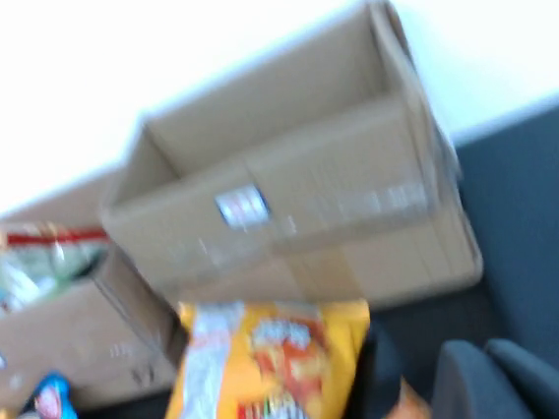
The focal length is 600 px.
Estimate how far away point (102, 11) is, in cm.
65.1
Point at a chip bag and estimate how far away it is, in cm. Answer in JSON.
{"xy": [267, 374], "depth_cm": 46.2}
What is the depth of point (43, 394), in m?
0.60
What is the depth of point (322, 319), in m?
0.53
